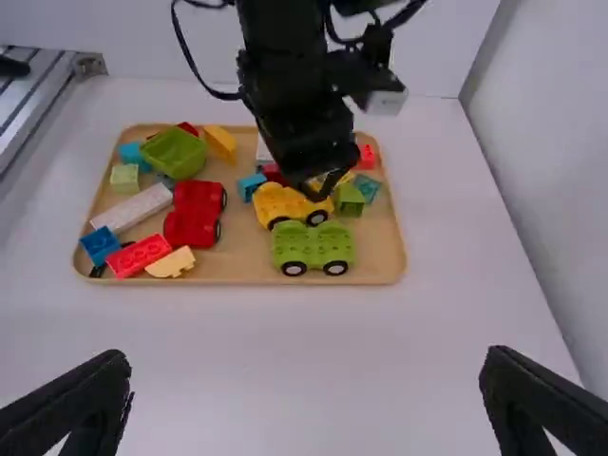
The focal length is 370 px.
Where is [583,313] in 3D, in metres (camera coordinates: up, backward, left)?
(-0.092, -0.418, -0.316)

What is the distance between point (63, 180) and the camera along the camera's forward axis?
487 millimetres

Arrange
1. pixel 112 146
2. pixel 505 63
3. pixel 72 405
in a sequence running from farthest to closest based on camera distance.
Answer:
pixel 505 63 > pixel 112 146 > pixel 72 405

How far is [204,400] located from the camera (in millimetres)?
342

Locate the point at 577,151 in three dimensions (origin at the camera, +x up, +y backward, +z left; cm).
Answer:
(9.7, -44.0, -32.4)

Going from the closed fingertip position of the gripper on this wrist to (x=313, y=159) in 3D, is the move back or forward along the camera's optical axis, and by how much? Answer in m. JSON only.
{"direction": "forward", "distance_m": 0.200}

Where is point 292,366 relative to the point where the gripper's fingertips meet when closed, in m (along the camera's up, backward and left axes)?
(-0.098, -0.274, 0.014)

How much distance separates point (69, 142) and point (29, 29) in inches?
8.49

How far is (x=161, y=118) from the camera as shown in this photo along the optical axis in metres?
0.584

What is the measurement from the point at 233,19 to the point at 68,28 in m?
0.261

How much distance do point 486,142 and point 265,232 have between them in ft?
1.393

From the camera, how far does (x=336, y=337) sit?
0.391 m

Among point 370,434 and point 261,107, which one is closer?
point 261,107

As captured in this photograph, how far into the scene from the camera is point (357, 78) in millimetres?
299

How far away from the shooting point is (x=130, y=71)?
63.8 centimetres

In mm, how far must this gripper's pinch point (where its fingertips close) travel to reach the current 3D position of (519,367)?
48

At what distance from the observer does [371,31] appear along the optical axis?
310 millimetres

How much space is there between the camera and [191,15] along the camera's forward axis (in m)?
0.569

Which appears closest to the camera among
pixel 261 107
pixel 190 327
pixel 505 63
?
pixel 261 107

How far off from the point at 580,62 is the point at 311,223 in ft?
1.232

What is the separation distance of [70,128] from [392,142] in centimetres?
49.2

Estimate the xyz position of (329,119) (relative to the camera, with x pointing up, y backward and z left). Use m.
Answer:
(0.087, -0.286, -0.018)

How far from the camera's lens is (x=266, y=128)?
0.948 ft

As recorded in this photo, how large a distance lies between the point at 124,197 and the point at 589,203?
1.822 feet

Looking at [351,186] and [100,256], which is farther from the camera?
[351,186]

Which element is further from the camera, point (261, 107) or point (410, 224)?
point (410, 224)

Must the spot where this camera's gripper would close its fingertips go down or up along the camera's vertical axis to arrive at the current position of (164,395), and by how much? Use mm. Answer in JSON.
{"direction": "down", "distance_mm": 116}
